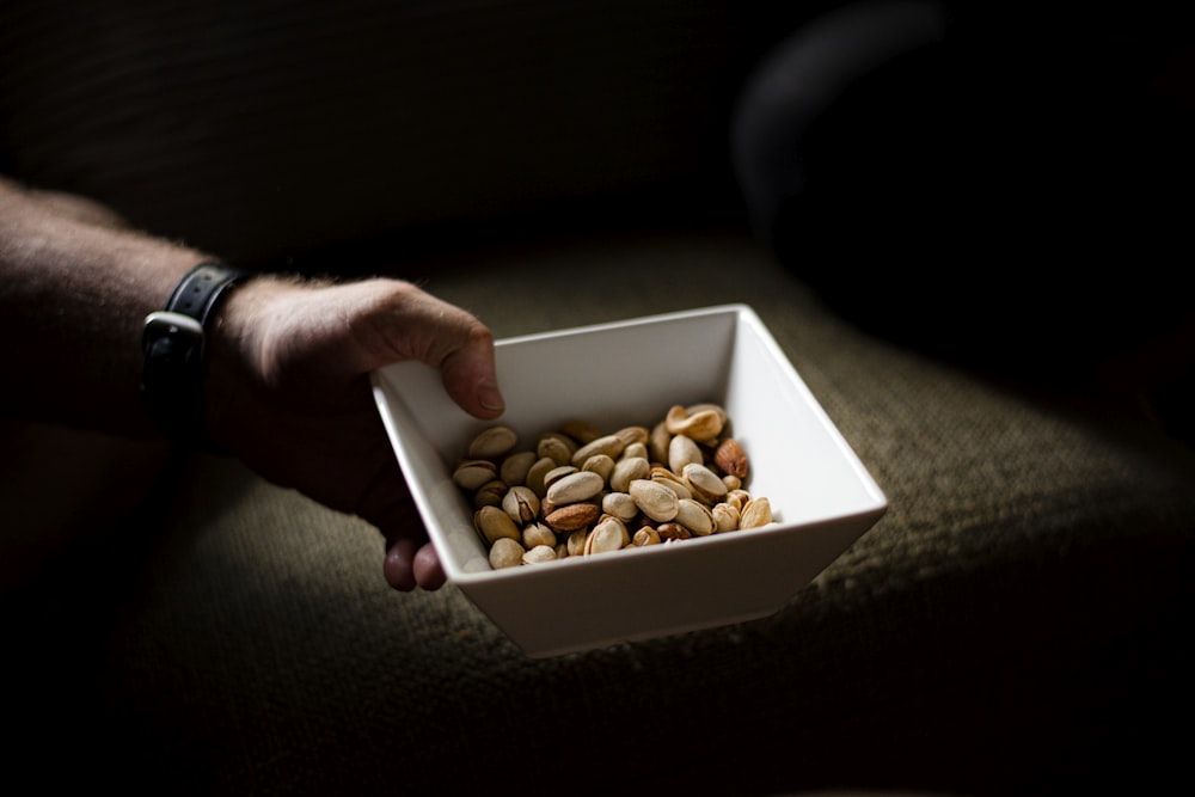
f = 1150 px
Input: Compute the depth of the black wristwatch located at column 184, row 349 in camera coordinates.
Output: roughly 40.6 cm
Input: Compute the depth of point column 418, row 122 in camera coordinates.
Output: roughly 53.0 cm
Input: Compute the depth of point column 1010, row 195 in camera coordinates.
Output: roughly 46.0 cm
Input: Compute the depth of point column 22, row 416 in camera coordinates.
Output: roughly 43.2 cm
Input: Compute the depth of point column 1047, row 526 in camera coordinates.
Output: roughly 42.2 cm
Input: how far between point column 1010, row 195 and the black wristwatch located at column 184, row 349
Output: roughly 32.0 cm
